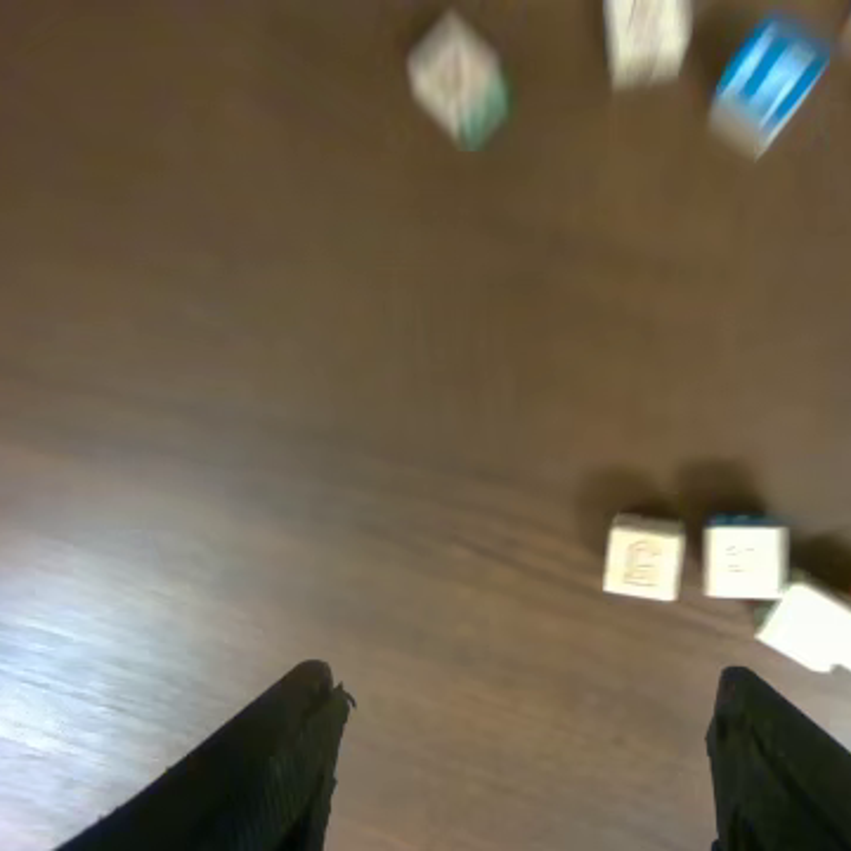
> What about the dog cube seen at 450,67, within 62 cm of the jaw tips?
Yes.
